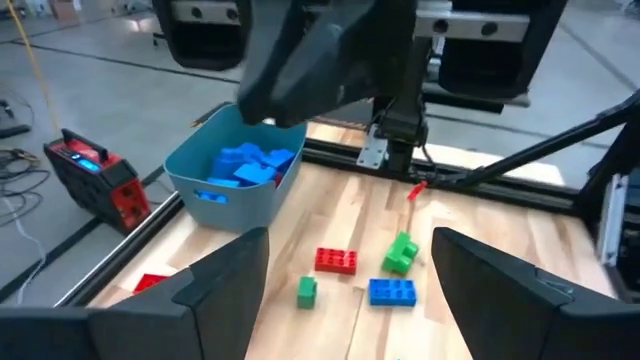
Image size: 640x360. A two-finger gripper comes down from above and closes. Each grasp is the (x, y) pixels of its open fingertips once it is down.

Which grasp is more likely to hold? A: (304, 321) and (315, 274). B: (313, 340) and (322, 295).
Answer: A

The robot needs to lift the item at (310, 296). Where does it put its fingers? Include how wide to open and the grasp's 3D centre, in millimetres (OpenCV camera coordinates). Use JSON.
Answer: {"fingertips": [[291, 293], [323, 298]], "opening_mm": 45, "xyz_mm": [-22, 160, 457]}

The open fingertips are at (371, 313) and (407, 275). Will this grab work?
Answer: No

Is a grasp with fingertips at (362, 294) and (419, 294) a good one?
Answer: Yes

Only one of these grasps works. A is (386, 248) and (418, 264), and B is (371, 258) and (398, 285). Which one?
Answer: A

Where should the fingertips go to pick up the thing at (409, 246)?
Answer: [[384, 249], [419, 267]]

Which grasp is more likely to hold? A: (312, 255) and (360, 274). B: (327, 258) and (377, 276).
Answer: A

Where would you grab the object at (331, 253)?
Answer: [[318, 281], [350, 246]]

